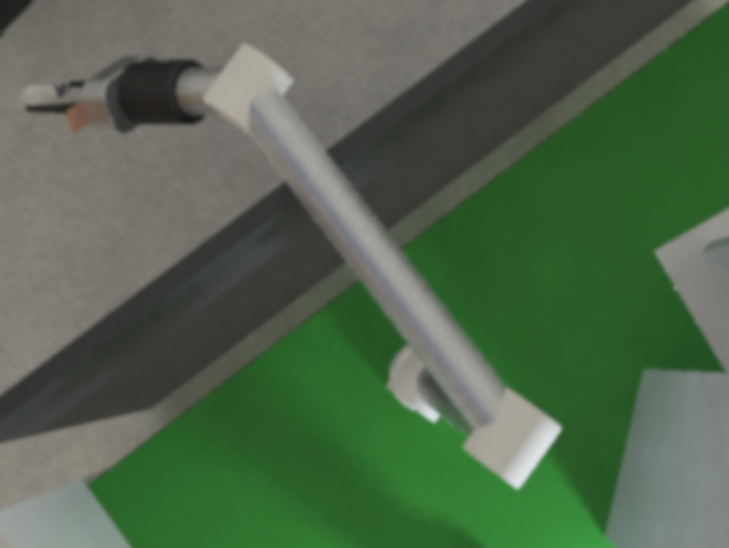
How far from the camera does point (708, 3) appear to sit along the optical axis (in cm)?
222.8

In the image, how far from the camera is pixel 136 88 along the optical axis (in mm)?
1247

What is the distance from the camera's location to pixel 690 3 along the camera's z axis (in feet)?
7.31

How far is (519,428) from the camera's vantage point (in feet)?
3.56

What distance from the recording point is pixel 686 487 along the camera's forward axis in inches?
44.51

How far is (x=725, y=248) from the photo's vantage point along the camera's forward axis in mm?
1354

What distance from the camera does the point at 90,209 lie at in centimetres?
222.4

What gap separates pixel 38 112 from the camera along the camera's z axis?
135.7 cm

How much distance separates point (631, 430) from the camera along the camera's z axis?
4.674 feet
